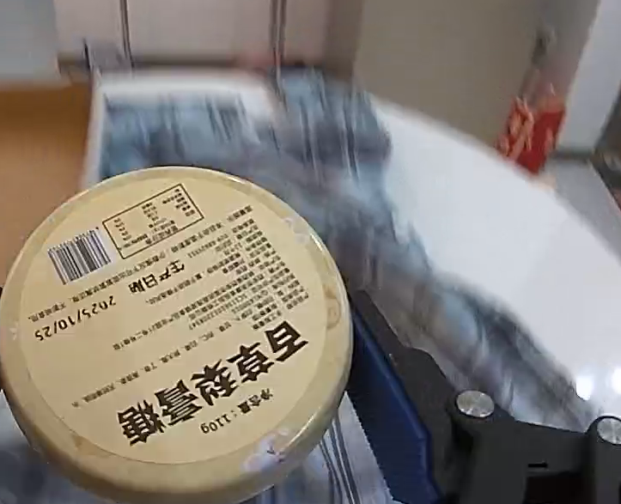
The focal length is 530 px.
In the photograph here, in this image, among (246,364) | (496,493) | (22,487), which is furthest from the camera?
(22,487)

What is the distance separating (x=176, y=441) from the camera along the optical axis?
8.1 cm

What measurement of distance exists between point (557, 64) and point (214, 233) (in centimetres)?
176.5

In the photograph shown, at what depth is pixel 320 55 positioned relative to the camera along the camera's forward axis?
1.736m

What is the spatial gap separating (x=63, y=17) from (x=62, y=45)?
11.5 cm

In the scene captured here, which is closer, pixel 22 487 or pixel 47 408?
pixel 47 408

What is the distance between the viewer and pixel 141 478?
7.7 cm

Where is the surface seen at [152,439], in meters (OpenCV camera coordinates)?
(-0.024, 0.031, 0.080)

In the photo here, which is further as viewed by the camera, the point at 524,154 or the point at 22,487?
the point at 524,154

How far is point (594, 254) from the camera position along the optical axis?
38.3cm

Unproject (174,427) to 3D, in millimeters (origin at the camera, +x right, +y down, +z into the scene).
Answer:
(-21, 30, 82)

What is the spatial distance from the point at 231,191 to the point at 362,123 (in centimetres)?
29.1

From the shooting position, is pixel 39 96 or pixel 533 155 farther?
pixel 533 155

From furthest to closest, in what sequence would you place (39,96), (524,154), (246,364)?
(524,154)
(39,96)
(246,364)

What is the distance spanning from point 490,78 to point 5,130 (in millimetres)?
1324

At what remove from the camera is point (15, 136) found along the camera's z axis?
0.343m

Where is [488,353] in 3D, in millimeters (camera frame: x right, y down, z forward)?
(90, 52, 250)

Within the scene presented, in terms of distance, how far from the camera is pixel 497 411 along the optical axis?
8.4cm

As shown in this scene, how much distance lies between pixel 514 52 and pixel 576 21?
1.084 ft

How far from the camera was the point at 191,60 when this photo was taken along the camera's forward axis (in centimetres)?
171.0

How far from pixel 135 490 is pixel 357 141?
1.048ft

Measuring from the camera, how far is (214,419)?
0.276ft

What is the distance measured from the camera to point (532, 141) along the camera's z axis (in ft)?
4.980
